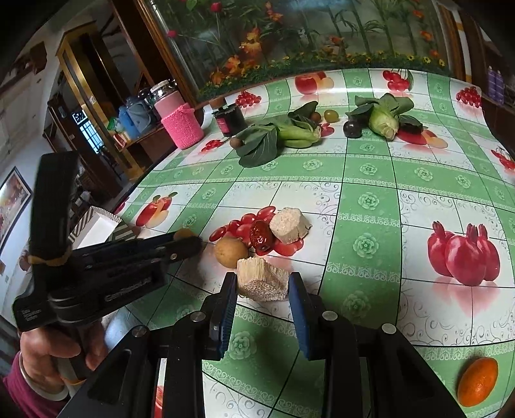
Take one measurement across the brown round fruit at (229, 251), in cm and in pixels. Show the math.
Real size ≈ 2.5 cm
Opposite edges: (218, 262), (241, 241)
Size in the image = √((241 − 218)² + (262 − 241)²) = 31 px
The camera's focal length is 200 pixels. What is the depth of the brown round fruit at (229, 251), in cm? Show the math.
Depth = focal length × real size ÷ size in the image = 200 × 2.5 ÷ 31 = 16.1 cm
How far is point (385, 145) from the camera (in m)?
0.21
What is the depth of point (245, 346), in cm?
12.0
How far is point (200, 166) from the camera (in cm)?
33.3
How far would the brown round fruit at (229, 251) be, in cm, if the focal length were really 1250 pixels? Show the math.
Depth = focal length × real size ÷ size in the image = 1250 × 2.5 ÷ 31 = 100.8 cm
